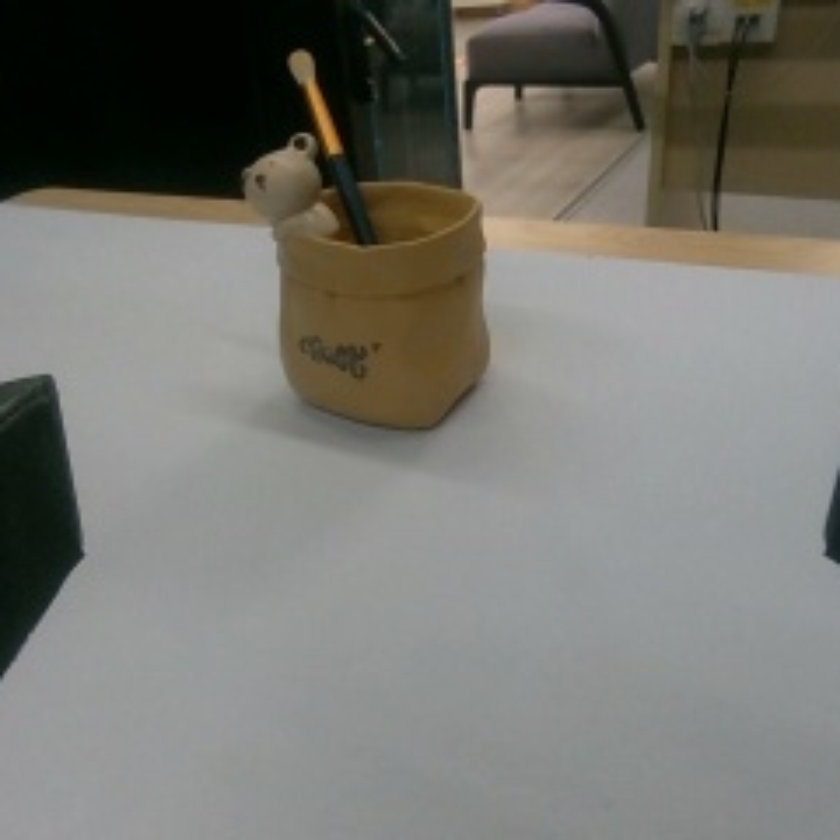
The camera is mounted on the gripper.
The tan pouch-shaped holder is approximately 7.7 centimeters in width.
